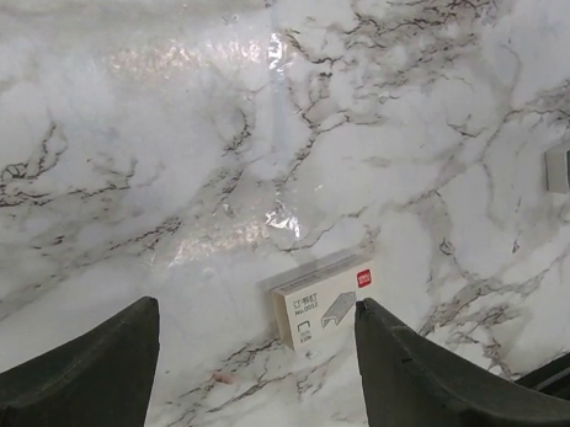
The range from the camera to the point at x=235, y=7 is 207 millimeters.
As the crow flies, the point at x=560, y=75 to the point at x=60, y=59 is 304 millimeters.
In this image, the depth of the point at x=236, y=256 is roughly 224 millimeters.
